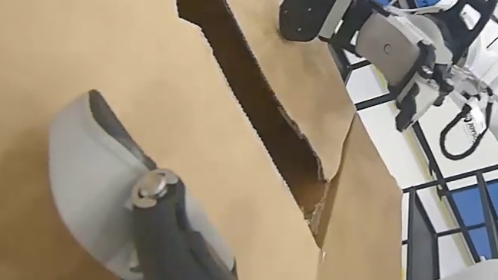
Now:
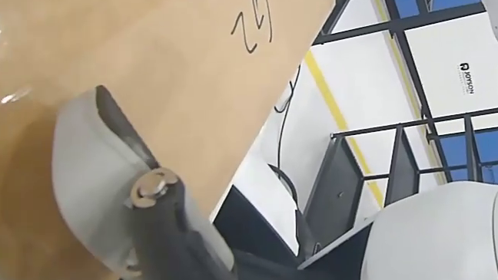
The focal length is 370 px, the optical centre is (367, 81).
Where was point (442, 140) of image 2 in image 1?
[454, 194]
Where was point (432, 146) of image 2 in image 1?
[445, 204]
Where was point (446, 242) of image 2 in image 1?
out of view
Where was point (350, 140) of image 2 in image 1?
hidden
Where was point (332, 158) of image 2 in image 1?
hidden
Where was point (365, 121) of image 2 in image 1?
hidden
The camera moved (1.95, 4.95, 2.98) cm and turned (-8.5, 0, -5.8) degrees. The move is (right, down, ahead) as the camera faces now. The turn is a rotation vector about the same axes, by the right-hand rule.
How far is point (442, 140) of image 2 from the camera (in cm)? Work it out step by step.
In image 1: (454, 194)
Lens distortion: small
Without the rotation = (454, 194) rotated by (8.5, 0, 5.8) degrees = (442, 144)
Disparity in y = 144 - 140 = 4 px, too small to triangulate
Depth ≈ 381.2 cm
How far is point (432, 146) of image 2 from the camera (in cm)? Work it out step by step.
In image 1: (445, 204)
Lens distortion: small
Without the rotation = (445, 204) rotated by (8.5, 0, 5.8) degrees = (432, 152)
Disparity in y = 152 - 146 = 6 px, too small to triangulate
Depth ≈ 385.8 cm
